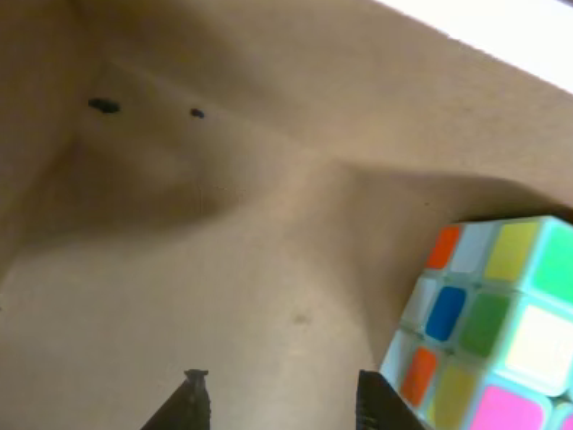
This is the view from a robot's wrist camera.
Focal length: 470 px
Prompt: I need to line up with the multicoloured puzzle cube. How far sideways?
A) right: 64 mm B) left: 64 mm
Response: A

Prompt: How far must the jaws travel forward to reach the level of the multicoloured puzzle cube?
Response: 11 mm

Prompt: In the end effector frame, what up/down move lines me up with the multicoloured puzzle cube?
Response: up: 1 mm

